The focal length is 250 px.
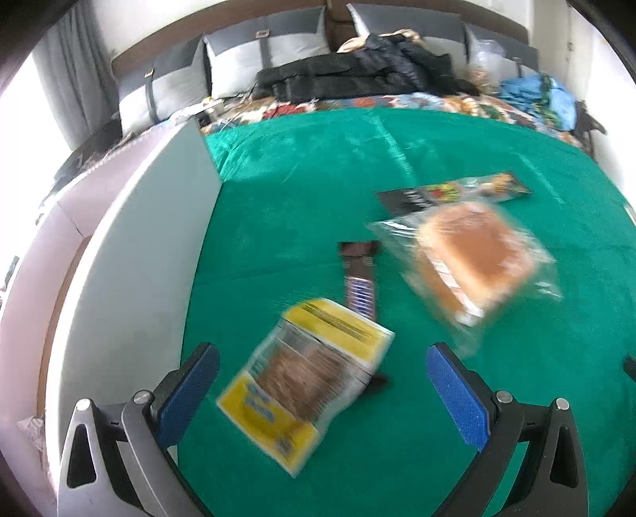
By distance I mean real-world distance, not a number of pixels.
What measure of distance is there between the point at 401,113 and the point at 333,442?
451 millimetres

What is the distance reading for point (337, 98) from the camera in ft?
1.983

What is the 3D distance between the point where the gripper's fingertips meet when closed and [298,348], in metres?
0.019

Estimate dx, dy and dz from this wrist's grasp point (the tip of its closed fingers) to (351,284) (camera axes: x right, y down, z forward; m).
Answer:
(0.020, -0.027, 0.026)

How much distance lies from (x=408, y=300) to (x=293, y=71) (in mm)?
861

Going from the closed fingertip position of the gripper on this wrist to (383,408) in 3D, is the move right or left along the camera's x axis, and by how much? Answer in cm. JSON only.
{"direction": "right", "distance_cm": 3.7}

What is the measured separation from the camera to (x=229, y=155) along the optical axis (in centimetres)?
30.7

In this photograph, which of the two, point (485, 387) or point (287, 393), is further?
point (287, 393)

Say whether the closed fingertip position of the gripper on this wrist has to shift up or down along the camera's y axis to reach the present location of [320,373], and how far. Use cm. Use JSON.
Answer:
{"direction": "down", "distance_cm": 2.0}

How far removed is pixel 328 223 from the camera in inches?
8.22

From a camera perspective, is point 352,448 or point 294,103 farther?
point 294,103

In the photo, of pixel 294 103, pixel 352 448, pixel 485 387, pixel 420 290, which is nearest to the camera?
pixel 485 387

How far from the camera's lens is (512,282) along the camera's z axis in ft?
0.358

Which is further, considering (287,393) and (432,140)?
(432,140)

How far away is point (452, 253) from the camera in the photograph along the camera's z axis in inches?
4.88

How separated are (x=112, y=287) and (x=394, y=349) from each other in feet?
0.557

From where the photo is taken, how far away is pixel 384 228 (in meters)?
0.153

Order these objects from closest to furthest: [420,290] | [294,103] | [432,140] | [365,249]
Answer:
[420,290] < [365,249] < [432,140] < [294,103]

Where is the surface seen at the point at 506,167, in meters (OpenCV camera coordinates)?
(0.257, -0.147, 0.244)

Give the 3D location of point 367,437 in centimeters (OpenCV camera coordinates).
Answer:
(2.6, 9.5, 11.6)

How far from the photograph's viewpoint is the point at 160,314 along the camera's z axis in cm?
13.8

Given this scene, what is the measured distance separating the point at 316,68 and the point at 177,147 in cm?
75.8

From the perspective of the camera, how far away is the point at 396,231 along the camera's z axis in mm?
147

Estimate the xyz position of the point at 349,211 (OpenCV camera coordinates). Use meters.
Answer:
(0.025, -0.055, 0.215)

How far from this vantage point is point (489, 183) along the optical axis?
0.199 meters

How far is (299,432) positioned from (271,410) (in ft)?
0.071

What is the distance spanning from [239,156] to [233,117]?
0.478m
